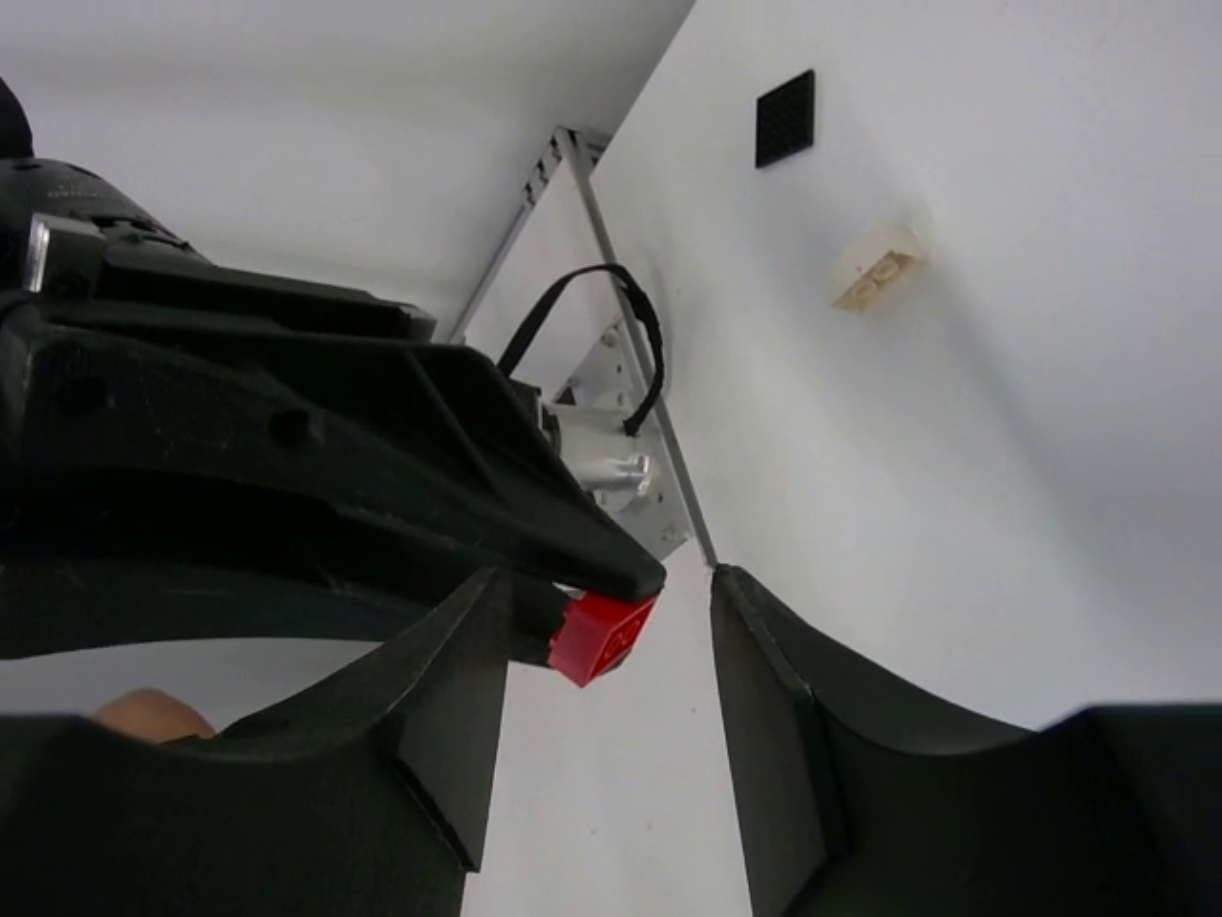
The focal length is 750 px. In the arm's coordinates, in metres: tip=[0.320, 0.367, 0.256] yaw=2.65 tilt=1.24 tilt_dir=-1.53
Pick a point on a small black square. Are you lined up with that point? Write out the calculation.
Small black square: pixel (787, 109)
Spot straight below the gripper: (1169, 552)
Gap right in the image ≈ -0.190 m
Gap up in the image ≈ 0.281 m
Image right, in the arm's axes = (cos(yaw), sin(yaw)) = (cos(2.65), sin(2.65)) = (-0.882, 0.472)
Image up, in the arm's axes = (-sin(yaw), cos(yaw)) = (-0.472, -0.882)
Move = gap right * image right + gap up * image up = -0.190 * (-0.882, 0.472) + 0.281 * (-0.472, -0.882) = (0.035, -0.338) m
Target = tip + move = (0.320, 0.367) + (0.035, -0.338) = (0.355, 0.029) m
Length of the move = sqrt(0.035^2 + (-0.338)^2) = 0.340 m
Lined up (within 0.02 m)? 0.340 >= 0.02, so no
